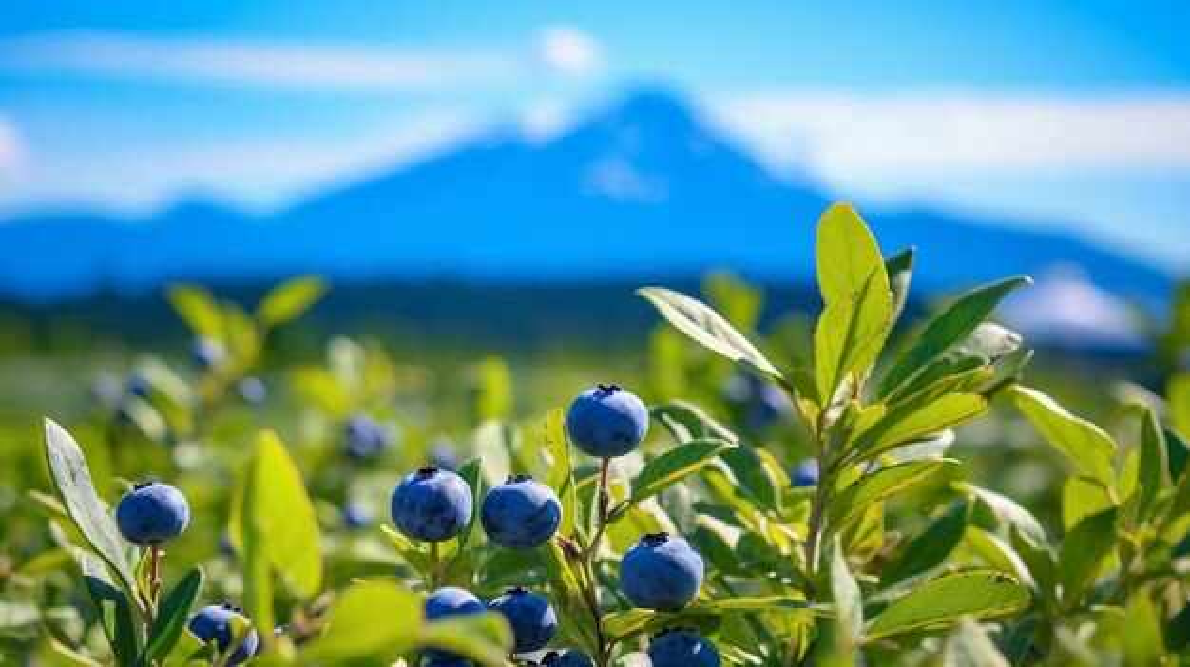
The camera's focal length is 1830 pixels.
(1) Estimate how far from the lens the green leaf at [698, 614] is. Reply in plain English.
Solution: Roughly 29.8 cm.
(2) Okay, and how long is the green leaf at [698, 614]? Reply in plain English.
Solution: It comes to about 3.5 cm.
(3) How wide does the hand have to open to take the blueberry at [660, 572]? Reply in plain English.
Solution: Approximately 1.3 cm.
